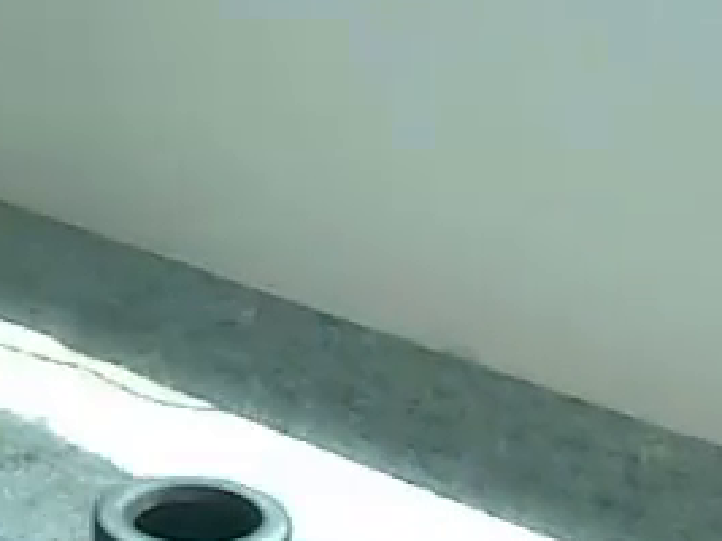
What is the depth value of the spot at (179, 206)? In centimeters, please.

57.9 cm

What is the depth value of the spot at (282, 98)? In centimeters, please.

53.8 cm

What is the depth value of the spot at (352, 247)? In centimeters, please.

54.2 cm

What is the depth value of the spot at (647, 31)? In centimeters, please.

46.3 cm

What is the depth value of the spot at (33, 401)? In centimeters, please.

44.0 cm

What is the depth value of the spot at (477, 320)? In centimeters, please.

52.4 cm

